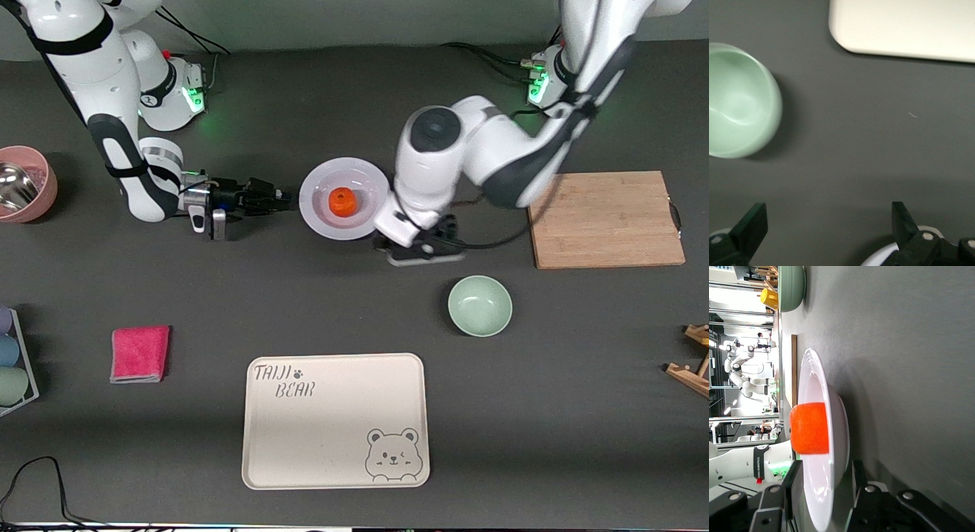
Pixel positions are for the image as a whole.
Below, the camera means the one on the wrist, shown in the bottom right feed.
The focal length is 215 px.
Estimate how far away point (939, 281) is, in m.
0.105
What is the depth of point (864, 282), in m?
0.187
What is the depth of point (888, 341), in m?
0.151
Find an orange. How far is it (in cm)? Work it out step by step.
Position in the image: (810, 427)
Endpoints: (807, 403), (810, 454)
Apparent span = √((810 − 807)² + (454 − 403)²) = 51 px
Real span ≈ 5.9 cm
Depth = focal length × real span ÷ apparent span = 215 × 5.9 ÷ 51 = 24.9 cm
